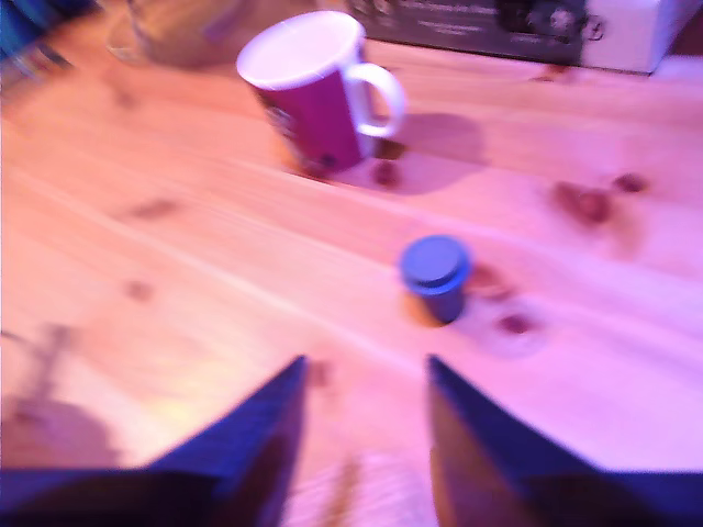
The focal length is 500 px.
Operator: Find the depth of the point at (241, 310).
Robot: Around 0.32 metres.
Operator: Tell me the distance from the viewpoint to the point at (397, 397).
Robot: Around 0.25 metres.
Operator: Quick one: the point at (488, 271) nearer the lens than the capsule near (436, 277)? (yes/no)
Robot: No.
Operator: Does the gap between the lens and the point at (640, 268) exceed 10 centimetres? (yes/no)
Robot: Yes.
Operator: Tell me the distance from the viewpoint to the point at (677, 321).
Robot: Around 0.24 metres.
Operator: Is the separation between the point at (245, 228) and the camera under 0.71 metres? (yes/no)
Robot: Yes.
